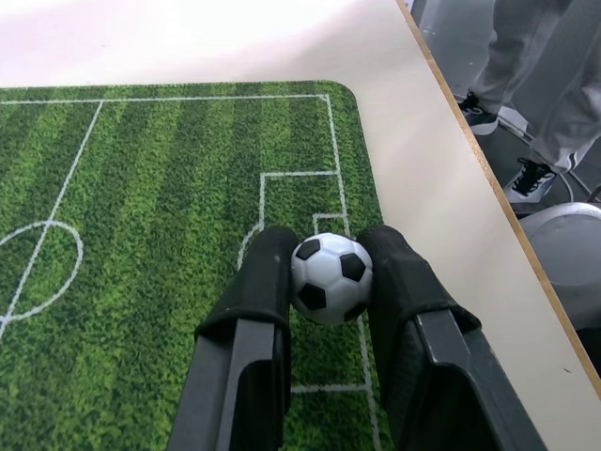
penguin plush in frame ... no
